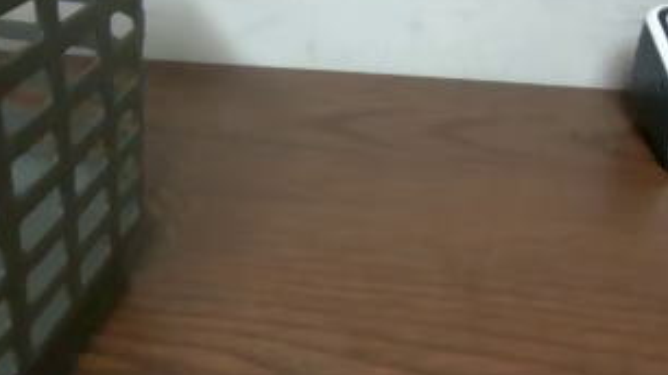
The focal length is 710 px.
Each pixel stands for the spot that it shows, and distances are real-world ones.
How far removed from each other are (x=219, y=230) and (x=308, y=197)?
0.205 feet

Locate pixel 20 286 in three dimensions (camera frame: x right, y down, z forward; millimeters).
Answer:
(-108, 34, 255)

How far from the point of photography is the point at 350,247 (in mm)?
407

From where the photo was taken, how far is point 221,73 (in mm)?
608

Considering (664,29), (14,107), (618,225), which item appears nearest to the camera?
(14,107)

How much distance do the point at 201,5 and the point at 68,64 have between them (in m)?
0.337

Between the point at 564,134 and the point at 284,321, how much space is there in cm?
29.1

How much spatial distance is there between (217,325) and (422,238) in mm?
132

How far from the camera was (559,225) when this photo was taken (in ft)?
1.411

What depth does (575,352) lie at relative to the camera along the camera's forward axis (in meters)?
0.339

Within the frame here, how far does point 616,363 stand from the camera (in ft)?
1.096

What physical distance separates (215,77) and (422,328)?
326mm

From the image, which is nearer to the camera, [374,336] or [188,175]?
[374,336]

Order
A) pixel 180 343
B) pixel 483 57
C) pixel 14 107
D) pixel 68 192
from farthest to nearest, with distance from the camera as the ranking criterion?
1. pixel 483 57
2. pixel 180 343
3. pixel 68 192
4. pixel 14 107

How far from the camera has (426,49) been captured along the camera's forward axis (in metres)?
0.603

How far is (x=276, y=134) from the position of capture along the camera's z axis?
51.7cm

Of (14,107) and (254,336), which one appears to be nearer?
(14,107)

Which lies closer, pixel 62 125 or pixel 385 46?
pixel 62 125

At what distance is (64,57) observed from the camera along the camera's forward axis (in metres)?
0.249

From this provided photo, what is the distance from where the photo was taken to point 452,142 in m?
0.516

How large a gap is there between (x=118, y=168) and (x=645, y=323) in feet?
0.884

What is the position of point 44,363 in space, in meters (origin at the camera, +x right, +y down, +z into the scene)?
(-0.115, 0.070, 0.294)

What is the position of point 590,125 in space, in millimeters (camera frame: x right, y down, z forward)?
(205, -50, 550)
